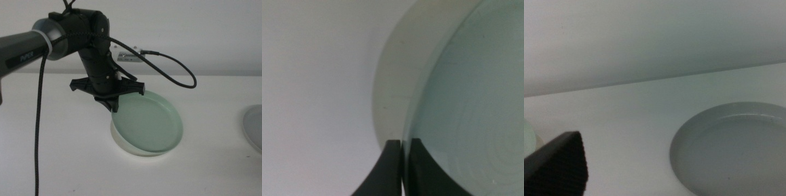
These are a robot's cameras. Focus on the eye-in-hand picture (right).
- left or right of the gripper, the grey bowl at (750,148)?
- right
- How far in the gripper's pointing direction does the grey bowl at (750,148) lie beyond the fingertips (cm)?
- around 24.5 centimetres
